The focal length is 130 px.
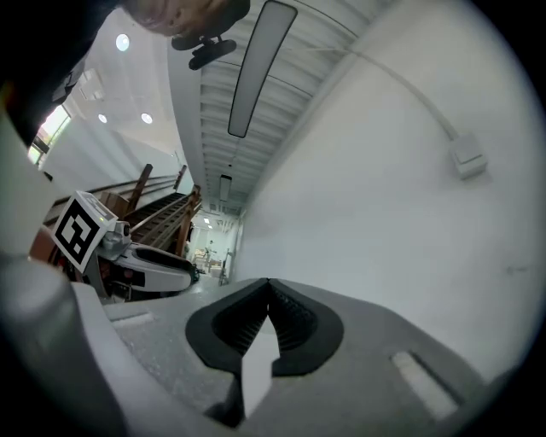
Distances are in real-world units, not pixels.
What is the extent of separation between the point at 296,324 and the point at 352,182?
0.560 metres

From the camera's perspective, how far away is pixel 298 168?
979 millimetres

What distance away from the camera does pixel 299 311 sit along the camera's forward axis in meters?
0.061

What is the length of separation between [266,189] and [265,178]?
0.289 m

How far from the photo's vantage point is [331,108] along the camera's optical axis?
658mm

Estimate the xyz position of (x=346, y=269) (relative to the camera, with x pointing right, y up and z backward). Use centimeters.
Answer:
(28.2, -19.8, -41.2)

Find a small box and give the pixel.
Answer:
(468, 160)

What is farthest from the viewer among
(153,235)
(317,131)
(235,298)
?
(153,235)

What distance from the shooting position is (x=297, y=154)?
1.043 meters

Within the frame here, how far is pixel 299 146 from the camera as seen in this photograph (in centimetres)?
104.1

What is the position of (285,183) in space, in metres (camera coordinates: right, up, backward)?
(0.139, 0.294, -1.160)

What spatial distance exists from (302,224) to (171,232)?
218.1 cm

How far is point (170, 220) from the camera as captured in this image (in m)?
1.885

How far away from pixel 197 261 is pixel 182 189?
2424 millimetres

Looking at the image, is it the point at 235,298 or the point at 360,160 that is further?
the point at 360,160

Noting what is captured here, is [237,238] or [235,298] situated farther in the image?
[237,238]

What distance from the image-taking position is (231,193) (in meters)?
3.253

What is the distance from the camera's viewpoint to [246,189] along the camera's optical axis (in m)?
3.023
